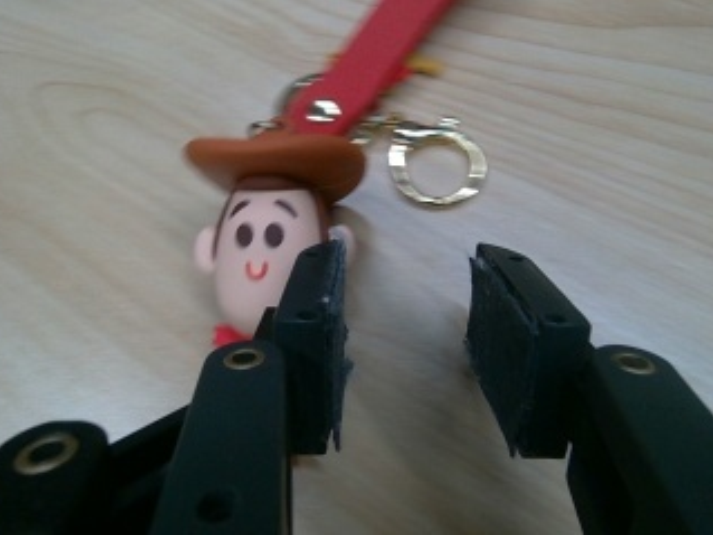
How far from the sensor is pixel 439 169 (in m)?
0.131

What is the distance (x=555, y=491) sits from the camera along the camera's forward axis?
9.7 centimetres

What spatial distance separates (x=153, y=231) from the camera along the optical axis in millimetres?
130

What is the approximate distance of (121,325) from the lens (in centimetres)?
12.0

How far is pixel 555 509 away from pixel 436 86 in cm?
11.3

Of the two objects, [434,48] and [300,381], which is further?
[434,48]

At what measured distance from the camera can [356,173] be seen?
10.6cm

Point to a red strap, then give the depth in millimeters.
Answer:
[387, 50], 133 millimeters

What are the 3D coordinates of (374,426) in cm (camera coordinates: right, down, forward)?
(0.4, 3.4, 10.5)

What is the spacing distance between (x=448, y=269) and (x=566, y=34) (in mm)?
88

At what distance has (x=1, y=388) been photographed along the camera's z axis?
4.60 inches

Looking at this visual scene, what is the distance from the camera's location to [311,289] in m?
0.076

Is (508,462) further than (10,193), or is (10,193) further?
(10,193)

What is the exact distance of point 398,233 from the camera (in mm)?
123

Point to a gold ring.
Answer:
(439, 166)

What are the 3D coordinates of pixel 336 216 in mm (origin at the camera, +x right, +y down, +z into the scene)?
(-5, -13, 127)

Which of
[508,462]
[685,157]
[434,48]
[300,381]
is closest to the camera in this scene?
[300,381]

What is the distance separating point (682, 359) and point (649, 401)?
0.194 ft

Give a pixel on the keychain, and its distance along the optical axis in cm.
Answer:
[269, 222], 10.0 cm

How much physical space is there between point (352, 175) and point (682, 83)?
4.10 inches
